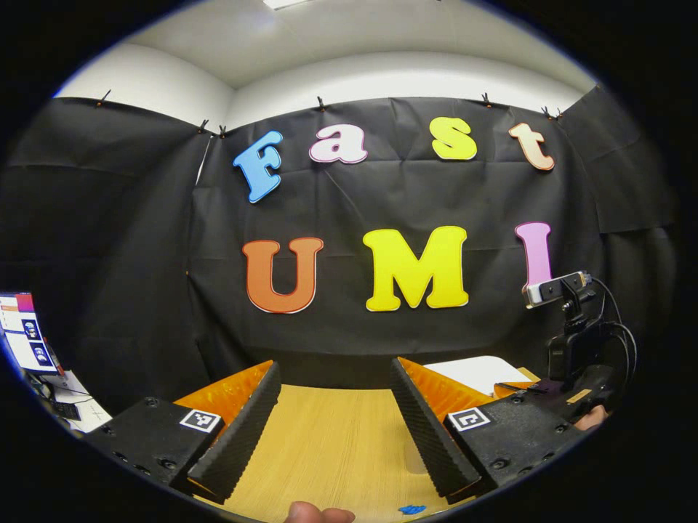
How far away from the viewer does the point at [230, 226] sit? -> The camera is 76.5 cm from the point at [230, 226].
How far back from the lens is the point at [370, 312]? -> The camera is 71.9 cm from the point at [370, 312].
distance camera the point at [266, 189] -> It's roughly 77.4 cm from the lens.
